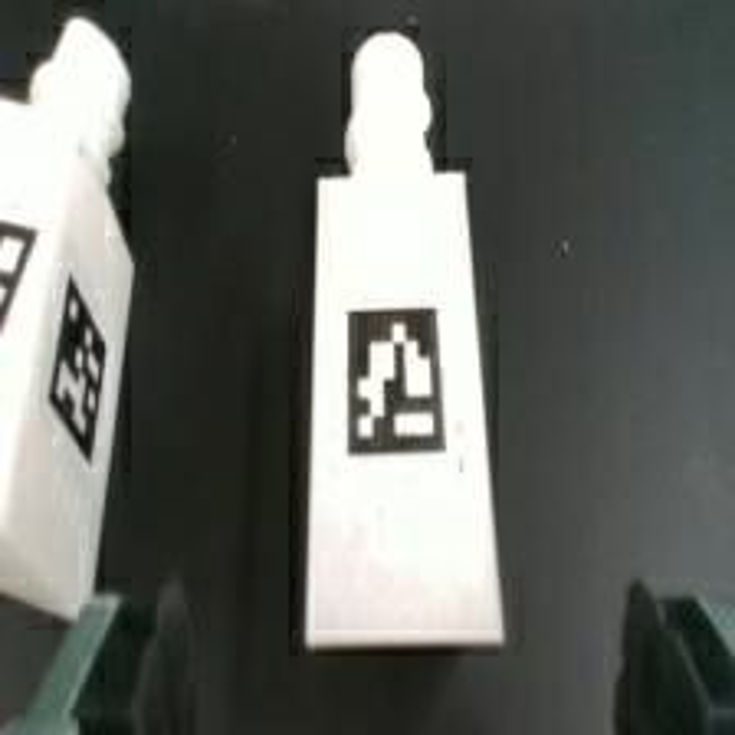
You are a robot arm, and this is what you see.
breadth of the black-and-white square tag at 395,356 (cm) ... 1.8
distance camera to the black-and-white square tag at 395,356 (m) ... 0.107
